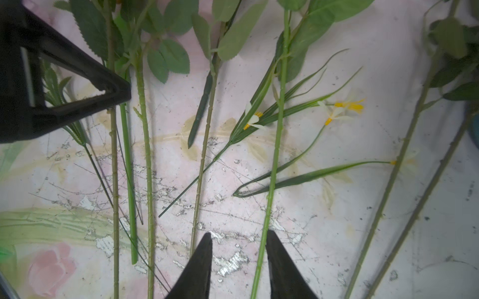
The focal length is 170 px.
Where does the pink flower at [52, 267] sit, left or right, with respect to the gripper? Left.
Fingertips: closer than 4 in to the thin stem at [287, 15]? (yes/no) No.
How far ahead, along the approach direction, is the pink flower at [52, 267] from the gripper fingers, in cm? 5.5 cm.
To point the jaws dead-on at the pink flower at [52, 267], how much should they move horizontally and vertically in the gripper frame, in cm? 22.4 cm to the left; 12.4 cm down.
